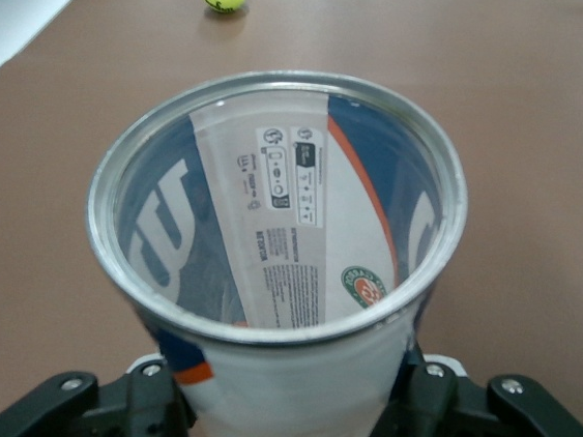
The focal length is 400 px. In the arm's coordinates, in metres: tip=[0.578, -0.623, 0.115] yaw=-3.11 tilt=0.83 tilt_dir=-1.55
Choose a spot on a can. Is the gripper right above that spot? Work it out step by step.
Can: pixel (285, 251)
Spot straight below the gripper: (314, 415)
Gap right in the image ~ -0.007 m
Gap up in the image ~ 0.030 m
Image right, in the arm's axes = (cos(yaw), sin(yaw)) = (cos(-3.11), sin(-3.11)) = (-1.000, -0.032)
Image up, in the arm's axes = (-sin(yaw), cos(yaw)) = (0.032, -1.000)
Move = gap right * image right + gap up * image up = -0.007 * (-1.000, -0.032) + 0.030 * (0.032, -1.000) = (0.008, -0.030) m
New position = tip + move = (0.578, -0.623) + (0.008, -0.030) = (0.586, -0.653) m
Distance to move = sqrt(0.008**2 + (-0.030)**2) = 0.031 m
Lined up (within 0.02 m)? 0.031 >= 0.02, so no
